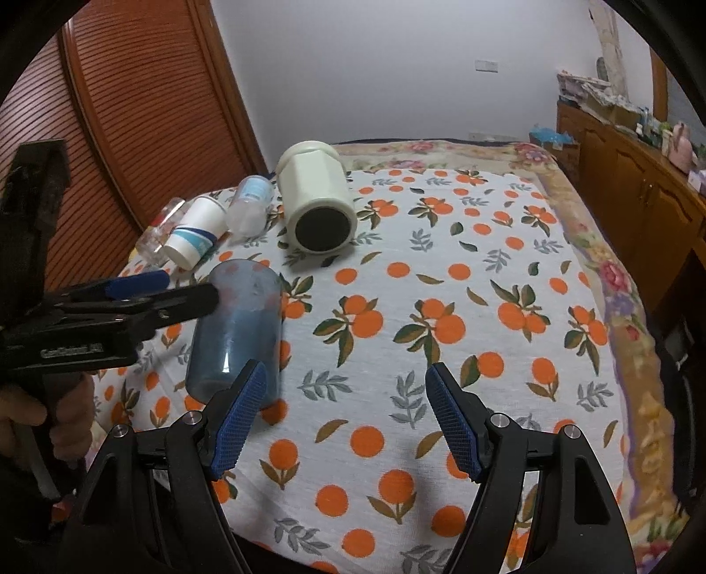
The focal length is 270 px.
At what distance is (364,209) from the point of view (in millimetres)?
326

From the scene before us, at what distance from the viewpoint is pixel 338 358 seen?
0.643 ft

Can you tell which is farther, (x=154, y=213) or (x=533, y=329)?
(x=154, y=213)

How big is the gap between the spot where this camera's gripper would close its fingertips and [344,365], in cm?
6.3

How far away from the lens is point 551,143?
114.2 centimetres

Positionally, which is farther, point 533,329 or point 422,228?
point 422,228

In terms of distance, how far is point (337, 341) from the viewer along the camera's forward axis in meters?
0.206

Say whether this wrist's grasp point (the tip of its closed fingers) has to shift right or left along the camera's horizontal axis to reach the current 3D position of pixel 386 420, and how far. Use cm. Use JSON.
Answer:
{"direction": "right", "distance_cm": 2.5}

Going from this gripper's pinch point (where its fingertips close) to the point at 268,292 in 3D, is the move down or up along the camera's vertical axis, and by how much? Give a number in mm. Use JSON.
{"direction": "up", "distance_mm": 37}

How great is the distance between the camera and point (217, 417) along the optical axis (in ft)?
0.248

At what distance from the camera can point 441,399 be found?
0.314 feet

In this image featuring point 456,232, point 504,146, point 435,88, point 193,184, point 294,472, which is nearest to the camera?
point 294,472

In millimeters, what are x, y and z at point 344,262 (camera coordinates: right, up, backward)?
(-1, 29, -266)

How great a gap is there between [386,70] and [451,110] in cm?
56.8

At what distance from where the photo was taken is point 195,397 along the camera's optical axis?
0.142 meters

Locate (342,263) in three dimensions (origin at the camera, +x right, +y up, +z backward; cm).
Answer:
(-0.3, 2.9, -26.5)

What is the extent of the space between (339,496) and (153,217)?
1015 millimetres

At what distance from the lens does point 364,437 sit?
153mm

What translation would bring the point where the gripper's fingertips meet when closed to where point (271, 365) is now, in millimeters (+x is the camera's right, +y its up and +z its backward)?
(-49, -10, -37)

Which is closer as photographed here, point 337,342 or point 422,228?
point 337,342

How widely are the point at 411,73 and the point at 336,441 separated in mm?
2162

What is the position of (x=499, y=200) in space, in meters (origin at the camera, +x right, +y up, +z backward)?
(0.196, 0.118, -0.292)

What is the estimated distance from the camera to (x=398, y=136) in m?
1.871

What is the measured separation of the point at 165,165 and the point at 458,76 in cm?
191.7

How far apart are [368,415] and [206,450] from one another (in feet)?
0.388

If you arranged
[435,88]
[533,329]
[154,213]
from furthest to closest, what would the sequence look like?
1. [435,88]
2. [154,213]
3. [533,329]

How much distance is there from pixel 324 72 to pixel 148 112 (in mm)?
1485
